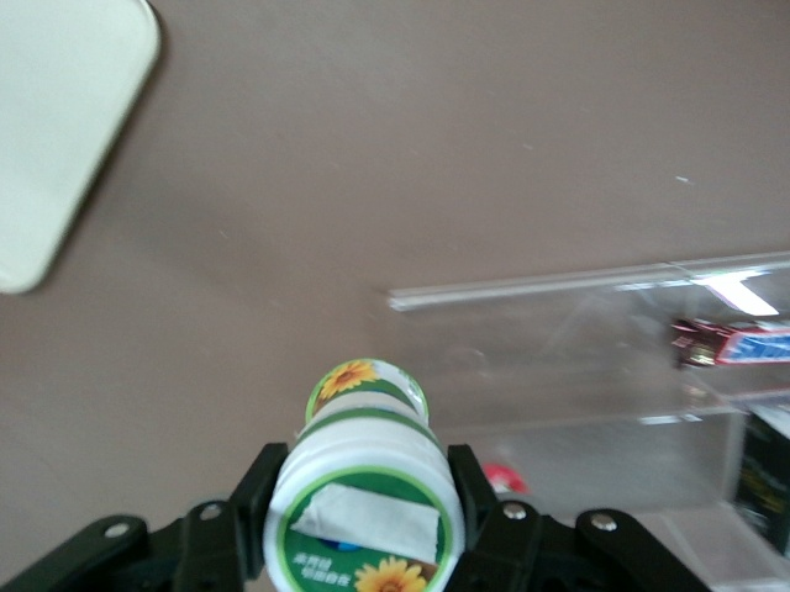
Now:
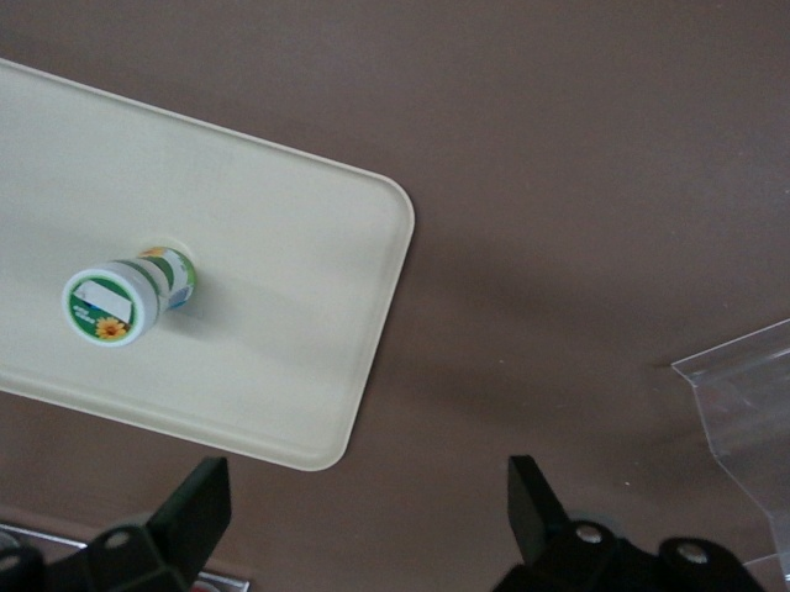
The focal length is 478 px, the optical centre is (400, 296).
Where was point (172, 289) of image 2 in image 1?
out of view
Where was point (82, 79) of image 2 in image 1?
out of view
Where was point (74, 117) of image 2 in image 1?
out of view
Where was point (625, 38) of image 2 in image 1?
out of view
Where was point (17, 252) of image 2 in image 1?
out of view
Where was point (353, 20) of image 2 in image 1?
out of view
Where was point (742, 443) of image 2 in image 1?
[446, 402]
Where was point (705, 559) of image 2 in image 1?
on the gripper
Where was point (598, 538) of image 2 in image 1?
on the gripper
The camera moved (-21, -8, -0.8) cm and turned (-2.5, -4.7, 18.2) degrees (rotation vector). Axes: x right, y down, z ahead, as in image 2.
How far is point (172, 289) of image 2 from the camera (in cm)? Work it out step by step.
Same point in image 1: out of view, so can't triangulate
Depth ≈ 35.4 cm
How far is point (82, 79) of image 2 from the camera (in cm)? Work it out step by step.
Same point in image 1: out of view, so can't triangulate
Depth ≈ 34.9 cm
